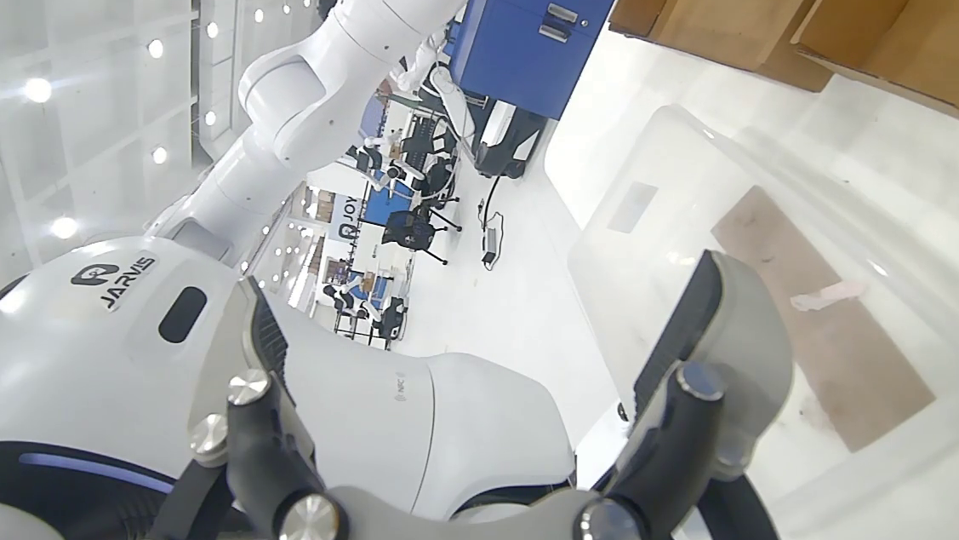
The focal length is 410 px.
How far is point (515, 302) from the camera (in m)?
2.459
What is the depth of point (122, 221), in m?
4.041
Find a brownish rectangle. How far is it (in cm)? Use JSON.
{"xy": [868, 388], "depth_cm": 25.0}
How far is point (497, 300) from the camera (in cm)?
270.2
